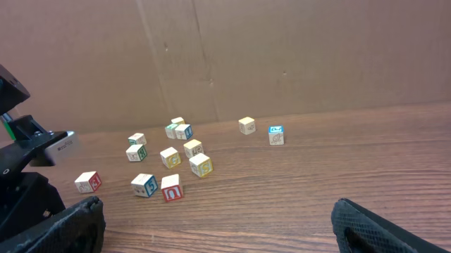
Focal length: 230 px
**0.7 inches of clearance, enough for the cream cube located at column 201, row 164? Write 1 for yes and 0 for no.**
0

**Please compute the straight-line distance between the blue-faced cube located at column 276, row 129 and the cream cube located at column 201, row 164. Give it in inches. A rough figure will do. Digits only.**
7

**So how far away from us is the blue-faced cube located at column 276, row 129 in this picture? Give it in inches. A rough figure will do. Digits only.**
19

